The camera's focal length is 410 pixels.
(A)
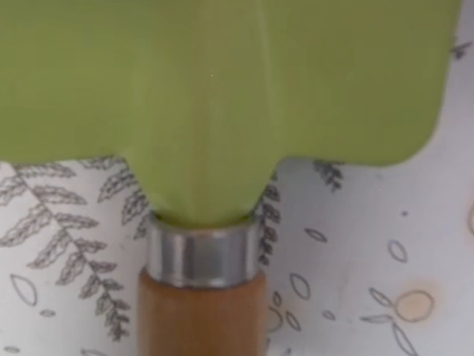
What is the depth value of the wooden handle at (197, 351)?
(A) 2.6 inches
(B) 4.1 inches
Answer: A
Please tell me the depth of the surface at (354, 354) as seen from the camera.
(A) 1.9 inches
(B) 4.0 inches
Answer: B
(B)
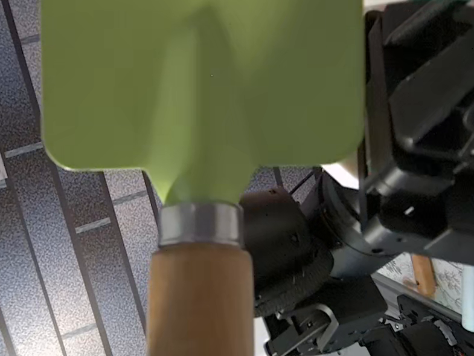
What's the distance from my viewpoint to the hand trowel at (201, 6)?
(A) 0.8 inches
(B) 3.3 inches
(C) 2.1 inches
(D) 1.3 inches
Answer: B
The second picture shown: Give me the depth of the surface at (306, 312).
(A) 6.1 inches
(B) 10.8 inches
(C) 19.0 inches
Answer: B
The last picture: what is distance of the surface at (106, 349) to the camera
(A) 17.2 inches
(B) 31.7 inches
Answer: B
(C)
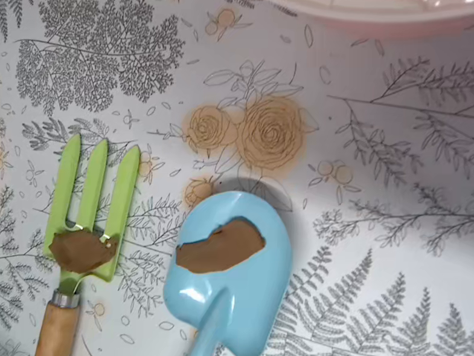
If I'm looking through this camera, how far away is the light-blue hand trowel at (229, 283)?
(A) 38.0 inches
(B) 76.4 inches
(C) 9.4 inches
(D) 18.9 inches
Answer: C
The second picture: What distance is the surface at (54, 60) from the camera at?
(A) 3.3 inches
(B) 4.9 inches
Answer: A
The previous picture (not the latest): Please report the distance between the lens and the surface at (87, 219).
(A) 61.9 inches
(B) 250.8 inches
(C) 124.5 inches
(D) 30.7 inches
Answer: D
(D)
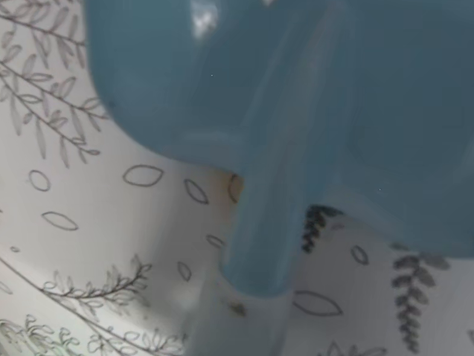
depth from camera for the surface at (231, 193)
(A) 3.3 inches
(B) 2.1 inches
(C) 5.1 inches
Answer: A
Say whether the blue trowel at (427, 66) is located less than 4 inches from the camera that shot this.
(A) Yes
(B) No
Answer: A
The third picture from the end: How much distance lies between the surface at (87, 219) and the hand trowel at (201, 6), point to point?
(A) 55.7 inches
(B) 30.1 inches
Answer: B
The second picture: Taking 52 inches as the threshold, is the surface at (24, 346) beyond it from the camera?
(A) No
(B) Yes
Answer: A
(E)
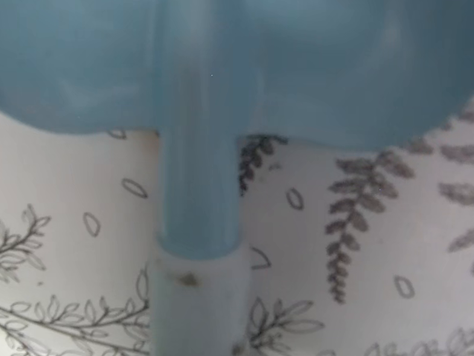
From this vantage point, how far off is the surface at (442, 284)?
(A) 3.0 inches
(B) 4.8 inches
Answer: A
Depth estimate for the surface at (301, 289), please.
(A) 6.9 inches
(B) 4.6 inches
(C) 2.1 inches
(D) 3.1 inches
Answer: D
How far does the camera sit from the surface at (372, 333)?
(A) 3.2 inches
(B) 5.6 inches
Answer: A
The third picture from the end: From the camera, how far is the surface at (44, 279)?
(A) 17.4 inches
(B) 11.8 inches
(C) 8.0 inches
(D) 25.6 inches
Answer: B
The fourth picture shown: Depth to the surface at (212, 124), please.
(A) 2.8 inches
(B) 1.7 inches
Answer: A
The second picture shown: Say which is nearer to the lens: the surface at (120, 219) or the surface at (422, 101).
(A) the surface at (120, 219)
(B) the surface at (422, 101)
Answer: B
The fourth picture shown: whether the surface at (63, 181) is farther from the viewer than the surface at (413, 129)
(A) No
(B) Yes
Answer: B
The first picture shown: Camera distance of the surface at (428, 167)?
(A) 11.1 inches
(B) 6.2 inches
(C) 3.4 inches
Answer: C
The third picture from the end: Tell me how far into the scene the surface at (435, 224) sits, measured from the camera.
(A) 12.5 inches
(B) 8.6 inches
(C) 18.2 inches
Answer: B
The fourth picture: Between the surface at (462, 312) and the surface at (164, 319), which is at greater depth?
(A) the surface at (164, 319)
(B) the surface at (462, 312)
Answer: A
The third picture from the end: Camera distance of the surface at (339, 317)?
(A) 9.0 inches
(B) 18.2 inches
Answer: A
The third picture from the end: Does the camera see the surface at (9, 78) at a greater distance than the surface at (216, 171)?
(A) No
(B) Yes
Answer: B
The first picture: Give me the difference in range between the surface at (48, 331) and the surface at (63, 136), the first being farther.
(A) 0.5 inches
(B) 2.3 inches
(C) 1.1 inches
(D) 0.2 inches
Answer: C
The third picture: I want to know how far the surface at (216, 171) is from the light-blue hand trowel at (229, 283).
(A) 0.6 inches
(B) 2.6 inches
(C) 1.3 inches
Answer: B
